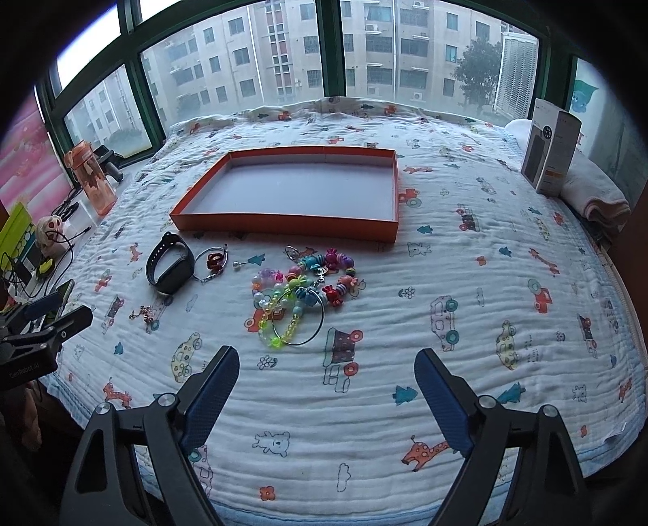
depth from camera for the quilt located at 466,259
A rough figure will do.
The quilt located at 466,259 sits about 242 mm away.
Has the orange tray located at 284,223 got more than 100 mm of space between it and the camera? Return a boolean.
true
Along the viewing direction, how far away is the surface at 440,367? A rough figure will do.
Roughly 89 mm.
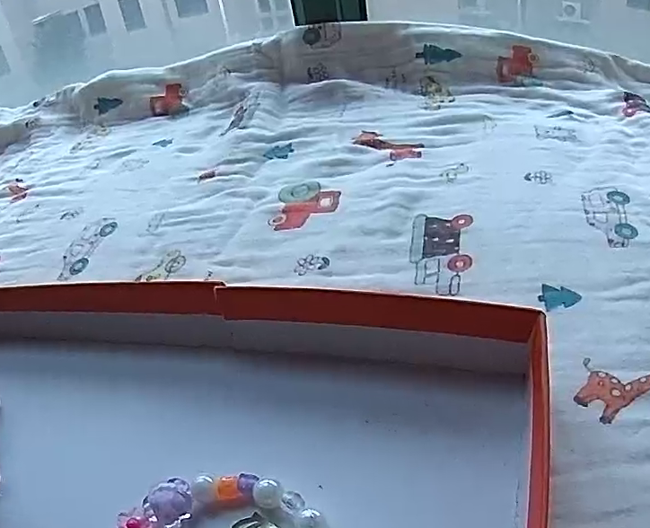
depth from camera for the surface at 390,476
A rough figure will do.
The surface at 390,476 sits about 160 mm away.
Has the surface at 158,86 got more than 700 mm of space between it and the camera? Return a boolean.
false
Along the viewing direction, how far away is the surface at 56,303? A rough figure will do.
Roughly 234 mm.
